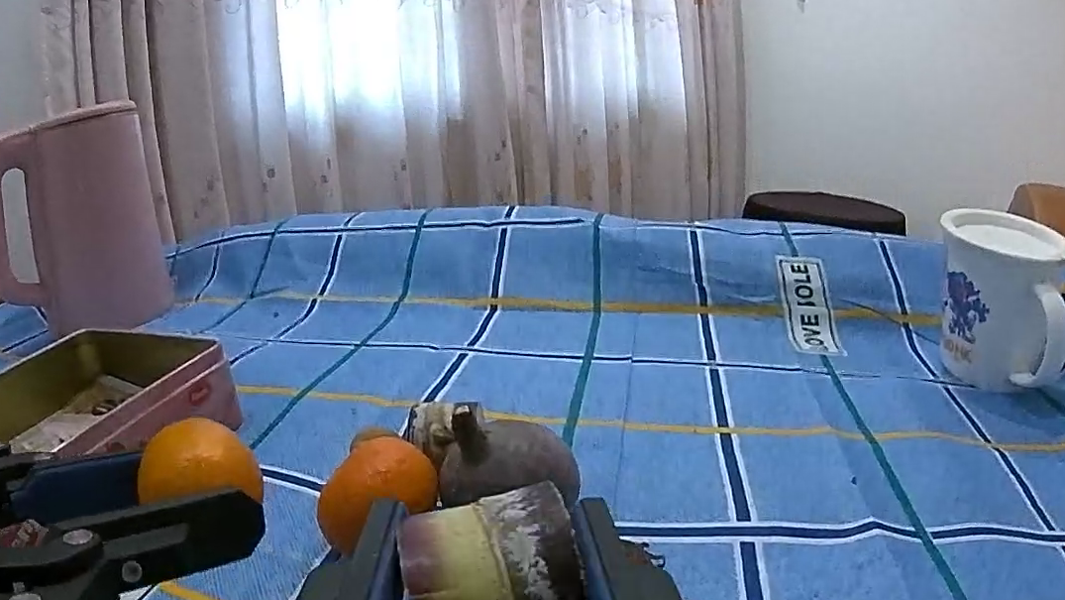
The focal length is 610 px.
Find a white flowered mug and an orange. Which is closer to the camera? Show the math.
White flowered mug: at (991, 286), depth ≈ 26.1 cm
Orange: at (385, 464), depth ≈ 20.7 cm
Compare the depths: 20.7 < 26.1
Answer: orange
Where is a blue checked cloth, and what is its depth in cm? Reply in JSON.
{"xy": [782, 491], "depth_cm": 22.3}
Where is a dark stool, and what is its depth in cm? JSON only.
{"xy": [776, 204], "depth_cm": 185.5}
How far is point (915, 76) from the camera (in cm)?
170.9
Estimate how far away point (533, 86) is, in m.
1.53
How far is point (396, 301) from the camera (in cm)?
47.7
